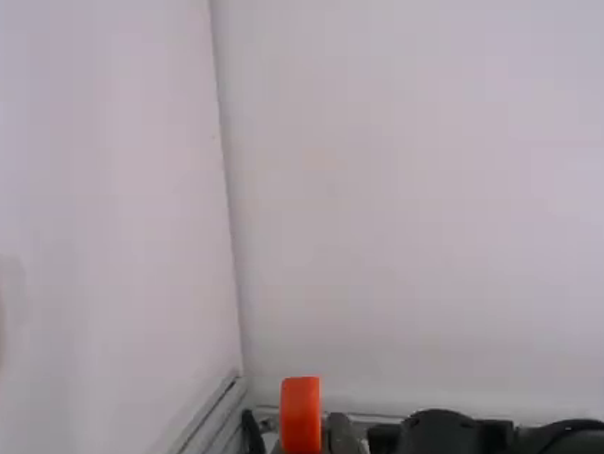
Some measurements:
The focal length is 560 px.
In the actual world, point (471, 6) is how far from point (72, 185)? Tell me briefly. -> Best guess: 61.9 cm.
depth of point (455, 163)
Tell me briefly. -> Estimated at 88.9 cm.
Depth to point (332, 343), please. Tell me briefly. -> The depth is 101.1 cm.
